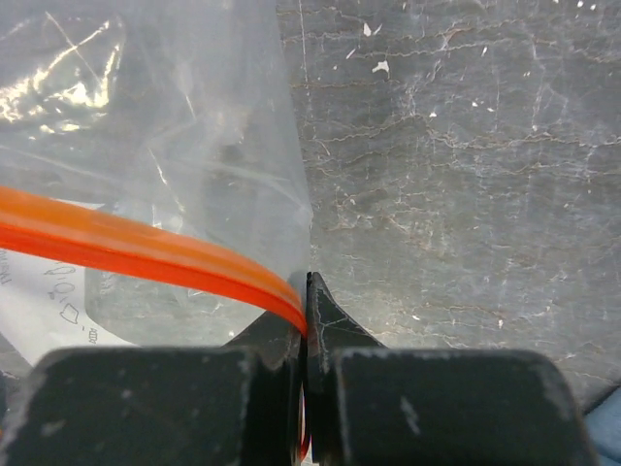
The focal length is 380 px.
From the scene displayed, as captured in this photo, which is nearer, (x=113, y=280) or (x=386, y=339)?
(x=386, y=339)

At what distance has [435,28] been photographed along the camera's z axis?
0.781ft

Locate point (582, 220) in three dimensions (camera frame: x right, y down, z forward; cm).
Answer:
(17.9, -0.9, 24.7)

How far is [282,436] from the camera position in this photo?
2.46 inches

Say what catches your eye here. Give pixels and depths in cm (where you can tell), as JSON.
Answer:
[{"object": "bag", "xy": [146, 136], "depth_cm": 29.1}, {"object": "zipper", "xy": [125, 243]}]

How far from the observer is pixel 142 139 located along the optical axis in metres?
0.292

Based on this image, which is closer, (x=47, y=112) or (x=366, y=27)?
(x=366, y=27)

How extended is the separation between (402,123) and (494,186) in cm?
7.5

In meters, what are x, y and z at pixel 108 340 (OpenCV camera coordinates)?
(-0.183, 0.096, 0.340)

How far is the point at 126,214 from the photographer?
31.0 cm

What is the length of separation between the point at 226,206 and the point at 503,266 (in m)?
0.205

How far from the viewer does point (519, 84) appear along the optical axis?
23.7 centimetres

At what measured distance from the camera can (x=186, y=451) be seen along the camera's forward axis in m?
0.029

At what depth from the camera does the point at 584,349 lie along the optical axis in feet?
0.868

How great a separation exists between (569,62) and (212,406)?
285 millimetres

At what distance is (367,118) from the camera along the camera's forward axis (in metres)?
0.258

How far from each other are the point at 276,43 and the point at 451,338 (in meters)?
0.245

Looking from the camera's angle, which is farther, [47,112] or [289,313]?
[47,112]
